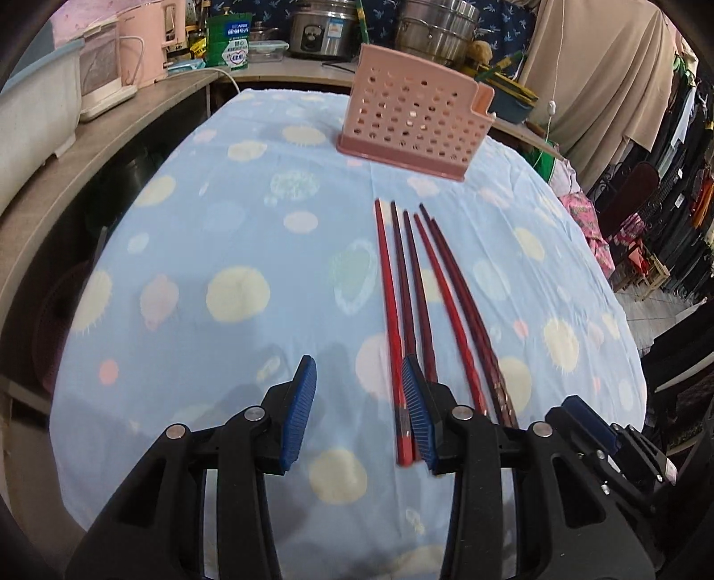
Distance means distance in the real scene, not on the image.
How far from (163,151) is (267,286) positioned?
0.623 meters

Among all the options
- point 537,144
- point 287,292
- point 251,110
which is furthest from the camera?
point 537,144

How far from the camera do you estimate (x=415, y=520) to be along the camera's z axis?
0.391ft

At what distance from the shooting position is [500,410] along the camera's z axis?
0.167 metres

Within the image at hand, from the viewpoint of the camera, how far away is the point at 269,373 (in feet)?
0.516

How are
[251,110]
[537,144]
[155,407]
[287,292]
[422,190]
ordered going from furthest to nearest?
1. [537,144]
2. [251,110]
3. [422,190]
4. [287,292]
5. [155,407]

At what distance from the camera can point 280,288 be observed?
0.192 metres

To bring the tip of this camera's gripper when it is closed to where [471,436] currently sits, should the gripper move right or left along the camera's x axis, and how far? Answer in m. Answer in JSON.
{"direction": "right", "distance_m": 0.033}

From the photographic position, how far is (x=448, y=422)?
2.93 inches

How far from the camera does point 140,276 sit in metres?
0.168

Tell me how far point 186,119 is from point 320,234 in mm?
635

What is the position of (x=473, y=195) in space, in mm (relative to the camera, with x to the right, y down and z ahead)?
(153, -124, 324)

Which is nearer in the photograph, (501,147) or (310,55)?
(501,147)

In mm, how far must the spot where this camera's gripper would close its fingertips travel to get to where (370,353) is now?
51

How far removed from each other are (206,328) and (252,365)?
0.042 metres

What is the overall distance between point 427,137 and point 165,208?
0.307m

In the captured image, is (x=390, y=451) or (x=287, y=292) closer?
(x=390, y=451)

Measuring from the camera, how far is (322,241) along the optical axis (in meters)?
0.226

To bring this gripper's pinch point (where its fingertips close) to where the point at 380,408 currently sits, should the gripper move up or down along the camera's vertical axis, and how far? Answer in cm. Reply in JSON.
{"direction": "down", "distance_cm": 4.0}

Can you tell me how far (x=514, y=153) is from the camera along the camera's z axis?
54.9 centimetres

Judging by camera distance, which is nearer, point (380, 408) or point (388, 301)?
point (380, 408)

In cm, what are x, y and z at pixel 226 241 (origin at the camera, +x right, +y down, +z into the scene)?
(-10.8, -3.9, 20.5)

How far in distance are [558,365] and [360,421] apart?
200 mm

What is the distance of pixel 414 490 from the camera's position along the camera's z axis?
13.1cm

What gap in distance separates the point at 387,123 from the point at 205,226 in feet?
0.763

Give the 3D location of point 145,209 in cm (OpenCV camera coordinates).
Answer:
(-21.3, -8.1, 20.6)

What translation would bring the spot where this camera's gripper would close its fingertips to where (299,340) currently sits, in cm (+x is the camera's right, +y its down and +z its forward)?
(-3.8, -0.2, 4.3)
